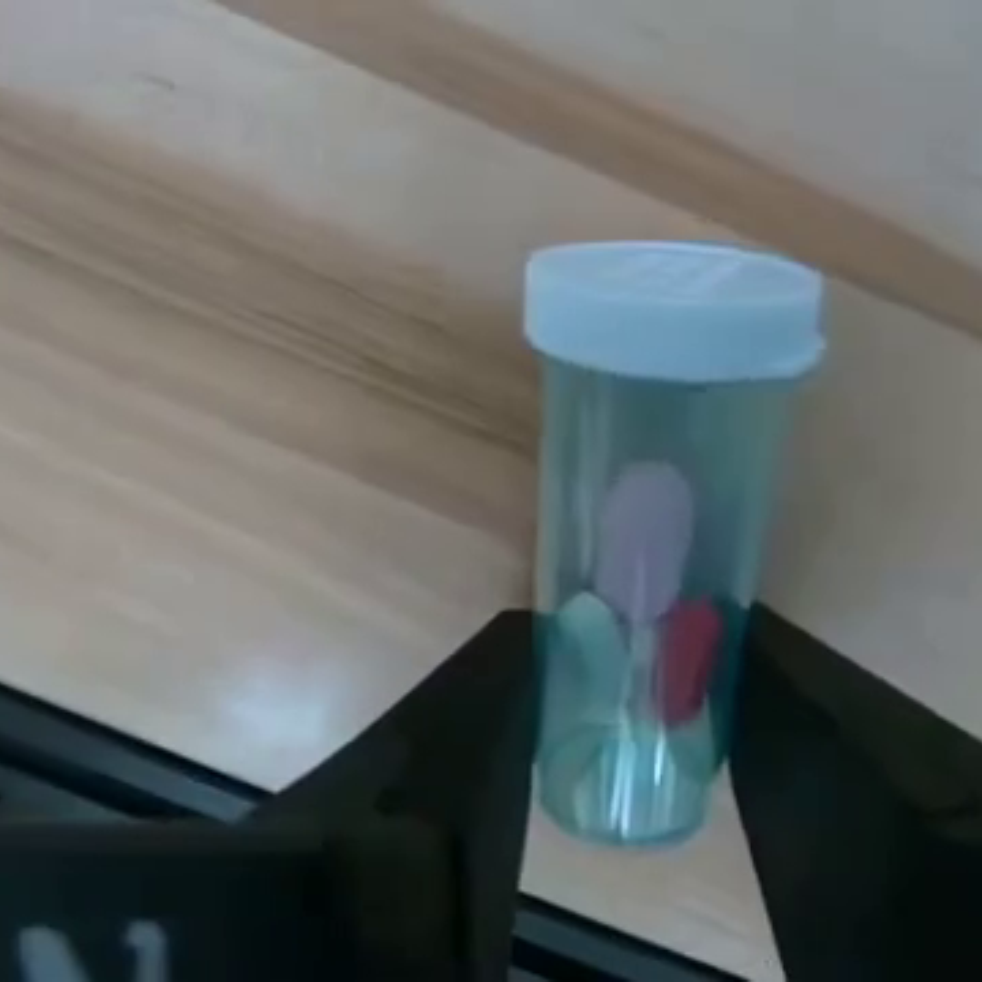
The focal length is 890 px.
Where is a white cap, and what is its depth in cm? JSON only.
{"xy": [675, 312], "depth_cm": 7.5}
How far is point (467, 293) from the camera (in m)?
0.09
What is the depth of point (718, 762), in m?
0.10
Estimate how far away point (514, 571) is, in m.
0.11
